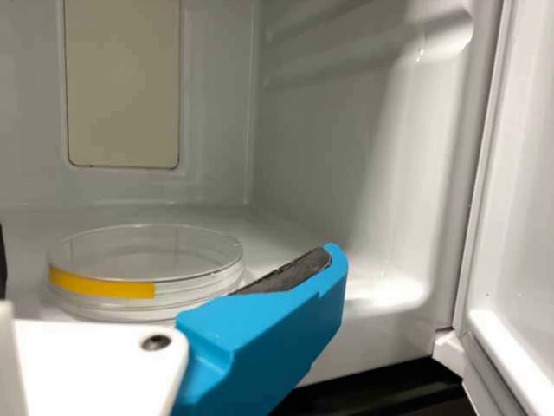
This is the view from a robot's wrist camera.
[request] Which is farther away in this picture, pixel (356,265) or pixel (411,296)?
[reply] Farther: pixel (356,265)
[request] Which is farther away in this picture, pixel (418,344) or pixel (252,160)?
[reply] Farther: pixel (252,160)
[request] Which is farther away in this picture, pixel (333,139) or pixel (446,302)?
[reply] Farther: pixel (333,139)
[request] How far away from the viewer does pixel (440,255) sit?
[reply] Pixel (440,255) sits about 7.7 inches away.
